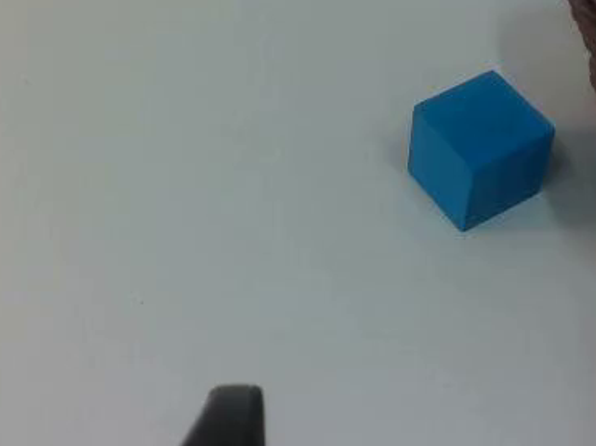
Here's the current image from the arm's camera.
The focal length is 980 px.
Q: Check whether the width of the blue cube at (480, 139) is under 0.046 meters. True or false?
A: false
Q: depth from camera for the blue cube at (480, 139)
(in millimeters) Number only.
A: 462
